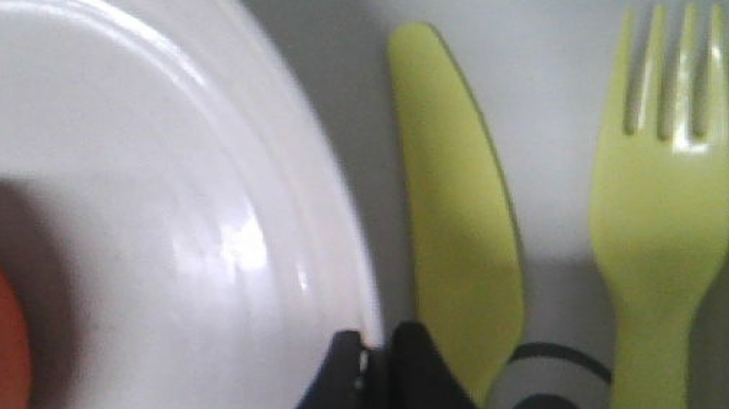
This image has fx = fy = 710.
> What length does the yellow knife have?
0.080 meters or so.
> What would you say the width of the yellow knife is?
I'd say 0.021 meters.
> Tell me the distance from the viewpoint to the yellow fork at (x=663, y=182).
I'd estimate 0.134 meters.
